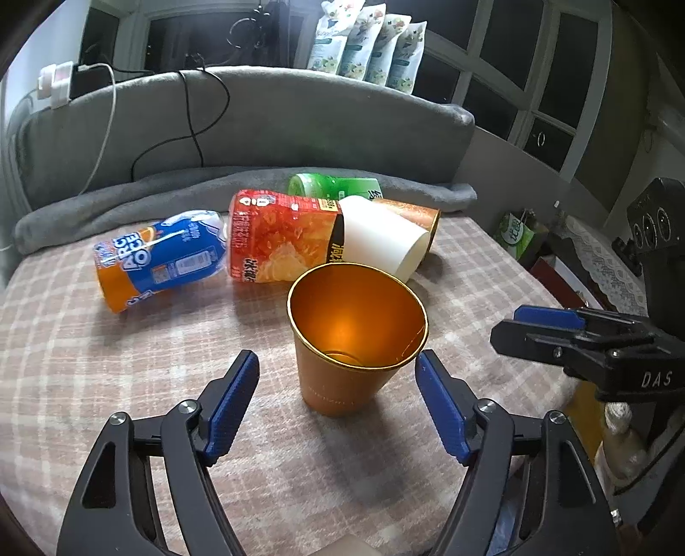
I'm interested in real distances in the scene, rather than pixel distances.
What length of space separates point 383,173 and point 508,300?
0.979 feet

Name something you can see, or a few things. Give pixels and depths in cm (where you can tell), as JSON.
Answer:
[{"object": "blue-orange bottle", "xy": [163, 261], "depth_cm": 18.1}, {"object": "plaid cloth", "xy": [107, 364]}, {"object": "white cup", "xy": [381, 240], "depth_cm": 23.8}, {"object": "red-orange can", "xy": [283, 238], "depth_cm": 20.3}, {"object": "grey bolster", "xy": [257, 124], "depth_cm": 30.4}]

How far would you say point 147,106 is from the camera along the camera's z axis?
8.41 inches

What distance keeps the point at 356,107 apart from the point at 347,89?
3.5 cm

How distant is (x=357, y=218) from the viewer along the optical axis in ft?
0.821

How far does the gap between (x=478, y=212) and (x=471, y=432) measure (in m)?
0.687

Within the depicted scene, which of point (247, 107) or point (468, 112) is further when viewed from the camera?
point (468, 112)

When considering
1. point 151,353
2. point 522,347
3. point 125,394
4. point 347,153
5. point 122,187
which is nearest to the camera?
point 522,347

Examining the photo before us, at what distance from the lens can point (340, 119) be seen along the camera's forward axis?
34.1 cm

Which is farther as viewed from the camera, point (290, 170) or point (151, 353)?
point (290, 170)

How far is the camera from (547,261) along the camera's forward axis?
0.659m

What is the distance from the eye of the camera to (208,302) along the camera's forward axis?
22.1 centimetres

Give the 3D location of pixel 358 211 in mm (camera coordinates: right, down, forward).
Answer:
(21, -72, 253)

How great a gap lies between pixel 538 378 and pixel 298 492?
26.7cm

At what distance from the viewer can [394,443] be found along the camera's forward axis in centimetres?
15.9

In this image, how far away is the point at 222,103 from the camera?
261mm

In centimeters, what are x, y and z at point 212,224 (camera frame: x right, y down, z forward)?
(-10.8, -5.2, 20.7)

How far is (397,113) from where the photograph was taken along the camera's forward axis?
35.9cm
